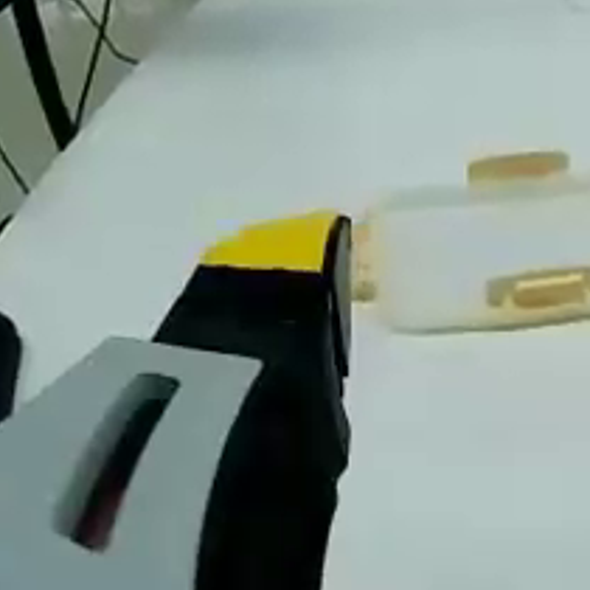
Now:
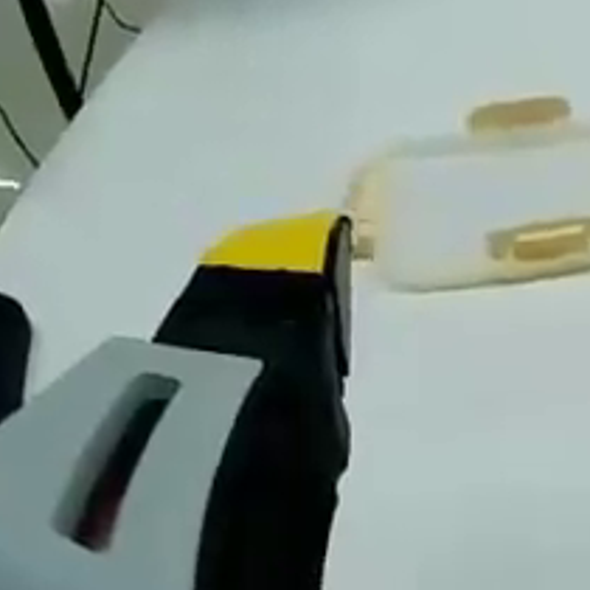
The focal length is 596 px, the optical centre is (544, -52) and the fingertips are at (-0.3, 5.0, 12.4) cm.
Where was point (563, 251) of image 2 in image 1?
[559, 300]
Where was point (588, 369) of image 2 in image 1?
[584, 411]
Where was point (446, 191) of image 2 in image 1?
[445, 240]
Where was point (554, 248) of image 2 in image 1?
[552, 297]
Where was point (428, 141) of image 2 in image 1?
[427, 191]
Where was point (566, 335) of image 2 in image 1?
[562, 379]
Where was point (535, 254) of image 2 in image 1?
[533, 301]
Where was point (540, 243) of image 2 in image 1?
[539, 290]
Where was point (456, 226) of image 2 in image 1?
[455, 273]
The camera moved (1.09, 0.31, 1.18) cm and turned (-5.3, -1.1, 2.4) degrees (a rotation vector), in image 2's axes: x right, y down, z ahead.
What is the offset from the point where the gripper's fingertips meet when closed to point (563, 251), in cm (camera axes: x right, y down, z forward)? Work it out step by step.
Match in image 1: (559, 300)
Lens distortion: too large to triangulate
Depth by eye ≈ 25.3 cm
Right of the camera ≈ 0.9 cm
Down from the camera ≈ 14.2 cm
From the fingertips = (right, down, depth) - fingertips = (0.9, 14.2, 25.3) - (-0.3, 5.0, 12.4) = (1.2, 9.2, 12.9) cm
Between the fingers? no
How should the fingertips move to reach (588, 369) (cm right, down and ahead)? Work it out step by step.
Match in image 1: (584, 411)
Lens distortion: too large to triangulate
Depth by eye ≈ 20.7 cm
Right of the camera ≈ 1.9 cm
Down from the camera ≈ 17.9 cm
From the fingertips = (right, down, depth) - fingertips = (1.9, 17.9, 20.7) - (-0.3, 5.0, 12.4) = (2.2, 12.9, 8.3) cm
Between the fingers? no
